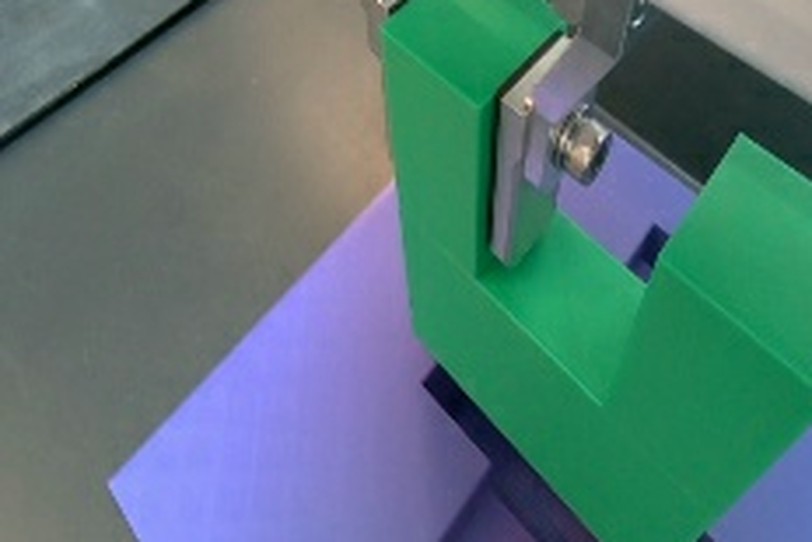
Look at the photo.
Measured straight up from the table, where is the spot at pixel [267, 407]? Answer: 2.1 inches.
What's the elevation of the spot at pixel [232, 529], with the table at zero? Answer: 2.1 inches.
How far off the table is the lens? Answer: 9.4 inches.
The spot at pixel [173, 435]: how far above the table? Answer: 2.1 inches.
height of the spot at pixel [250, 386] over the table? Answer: 2.1 inches.
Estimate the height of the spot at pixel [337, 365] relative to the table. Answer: 2.0 inches.
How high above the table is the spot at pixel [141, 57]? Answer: 0.0 inches.
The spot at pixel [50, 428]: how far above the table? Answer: 0.0 inches.
